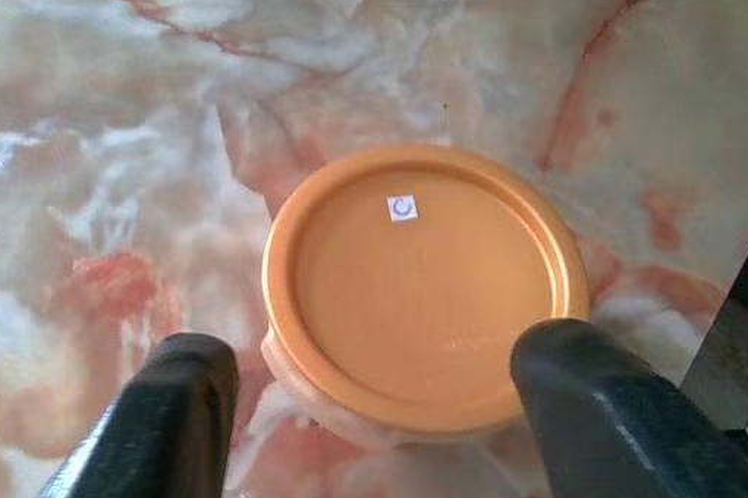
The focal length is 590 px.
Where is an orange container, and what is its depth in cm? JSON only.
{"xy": [424, 284], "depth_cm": 22.6}
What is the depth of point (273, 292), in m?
0.211
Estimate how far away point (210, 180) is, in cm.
29.7
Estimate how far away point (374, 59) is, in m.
0.339
